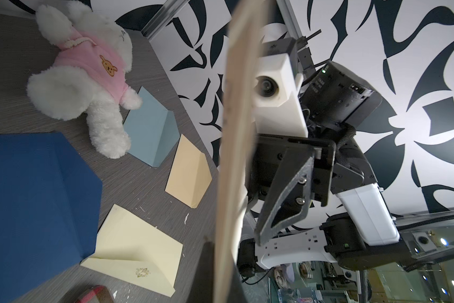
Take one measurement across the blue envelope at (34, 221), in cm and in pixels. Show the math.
Real size ≈ 21.7 cm
Endpoints: (14, 134), (48, 278)
Size in the image = √((48 - 14)² + (278 - 134)²) = 148 px
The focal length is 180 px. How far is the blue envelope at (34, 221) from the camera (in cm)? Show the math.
Distance = focal length × real size / size in the image = 180 × 21.7 / 148 = 26.4 cm
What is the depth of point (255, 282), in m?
0.718
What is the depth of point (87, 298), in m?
0.277
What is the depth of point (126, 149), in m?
0.367
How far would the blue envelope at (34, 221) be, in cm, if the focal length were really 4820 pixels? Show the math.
Distance = focal length × real size / size in the image = 4820 × 21.7 / 148 = 706.7 cm
